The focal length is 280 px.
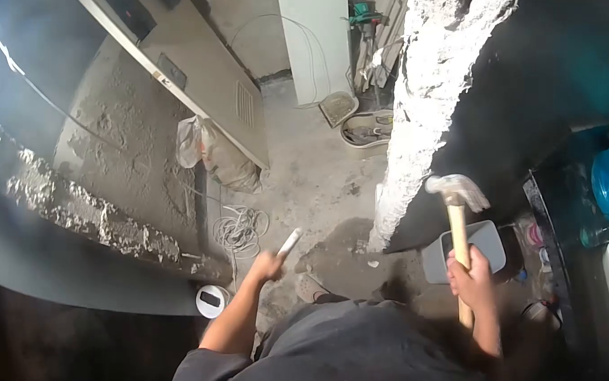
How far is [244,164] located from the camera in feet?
5.335

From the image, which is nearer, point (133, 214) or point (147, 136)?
point (133, 214)

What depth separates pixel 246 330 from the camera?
474 mm

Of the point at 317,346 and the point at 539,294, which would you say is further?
the point at 539,294

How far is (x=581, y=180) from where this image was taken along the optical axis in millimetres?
497

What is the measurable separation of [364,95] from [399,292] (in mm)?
1441

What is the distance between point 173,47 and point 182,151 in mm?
587

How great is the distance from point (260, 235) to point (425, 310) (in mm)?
1076

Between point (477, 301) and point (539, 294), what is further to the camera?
point (539, 294)

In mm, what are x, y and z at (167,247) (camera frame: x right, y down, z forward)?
(-563, 230, 1008)

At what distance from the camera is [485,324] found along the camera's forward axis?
0.344 meters

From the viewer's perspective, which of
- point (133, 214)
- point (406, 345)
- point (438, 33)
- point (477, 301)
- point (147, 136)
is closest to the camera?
point (438, 33)

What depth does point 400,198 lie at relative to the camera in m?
0.691

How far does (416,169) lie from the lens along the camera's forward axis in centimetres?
53.0

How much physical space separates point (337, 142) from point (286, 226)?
0.659 meters

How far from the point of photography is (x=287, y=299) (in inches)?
57.98

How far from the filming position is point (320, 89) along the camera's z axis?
184.1 centimetres

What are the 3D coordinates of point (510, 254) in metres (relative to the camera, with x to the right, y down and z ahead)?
(1.167, 0.395, 1.229)

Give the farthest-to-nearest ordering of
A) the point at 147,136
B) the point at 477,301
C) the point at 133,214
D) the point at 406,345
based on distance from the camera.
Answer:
1. the point at 147,136
2. the point at 133,214
3. the point at 477,301
4. the point at 406,345

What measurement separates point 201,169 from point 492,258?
1.851 m

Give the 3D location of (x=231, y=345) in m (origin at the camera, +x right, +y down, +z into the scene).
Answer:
(-0.139, 0.272, 0.421)

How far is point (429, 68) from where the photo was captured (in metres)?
0.311

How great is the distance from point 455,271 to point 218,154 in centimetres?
129.0
